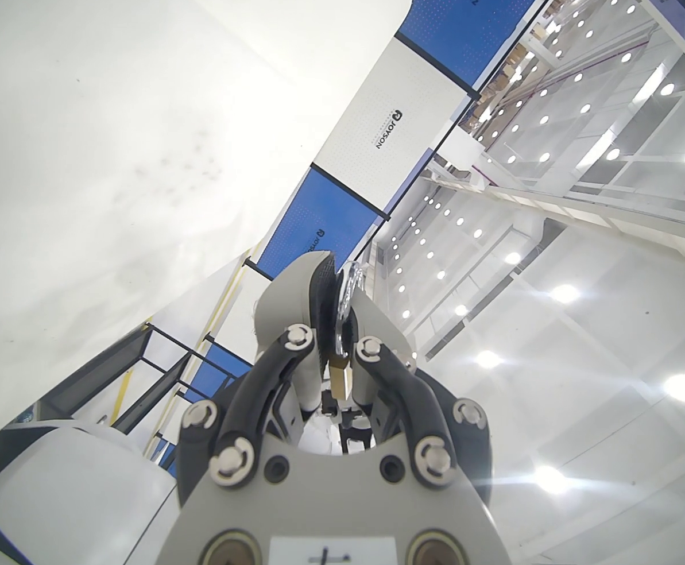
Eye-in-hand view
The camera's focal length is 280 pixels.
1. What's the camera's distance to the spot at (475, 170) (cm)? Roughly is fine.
About 991 cm from the camera.
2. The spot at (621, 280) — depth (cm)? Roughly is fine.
Maybe 558 cm.
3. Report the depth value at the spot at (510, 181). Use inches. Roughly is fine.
Maybe 358 in.
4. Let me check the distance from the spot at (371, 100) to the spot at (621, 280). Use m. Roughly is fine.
About 6.65 m apart.
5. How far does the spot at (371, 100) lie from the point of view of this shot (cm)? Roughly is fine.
267 cm.
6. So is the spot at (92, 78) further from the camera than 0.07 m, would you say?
yes
